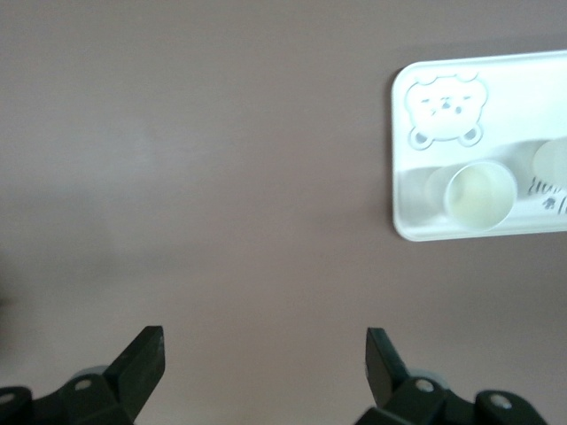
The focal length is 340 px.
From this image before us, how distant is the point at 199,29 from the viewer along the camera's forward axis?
413 millimetres

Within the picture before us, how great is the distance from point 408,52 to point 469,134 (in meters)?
0.127

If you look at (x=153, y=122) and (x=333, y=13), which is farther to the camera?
(x=153, y=122)

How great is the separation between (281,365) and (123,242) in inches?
11.16

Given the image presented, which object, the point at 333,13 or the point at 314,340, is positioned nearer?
the point at 333,13

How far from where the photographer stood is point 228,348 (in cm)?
49.5

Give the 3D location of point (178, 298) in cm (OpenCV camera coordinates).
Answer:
(-15.2, 11.6, 48.2)

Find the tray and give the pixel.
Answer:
(416, 222)

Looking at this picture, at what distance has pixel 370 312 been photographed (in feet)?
1.579

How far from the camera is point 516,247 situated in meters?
0.461

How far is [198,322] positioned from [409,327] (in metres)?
0.301

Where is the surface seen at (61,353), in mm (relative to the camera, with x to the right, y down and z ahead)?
(-331, 203, 502)

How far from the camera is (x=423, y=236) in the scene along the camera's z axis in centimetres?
45.1

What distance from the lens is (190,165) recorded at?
17.52 inches

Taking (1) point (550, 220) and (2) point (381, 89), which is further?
(1) point (550, 220)

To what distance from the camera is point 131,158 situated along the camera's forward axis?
444 millimetres

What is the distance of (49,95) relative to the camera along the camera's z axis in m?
0.430

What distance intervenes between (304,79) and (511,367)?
1.638 feet
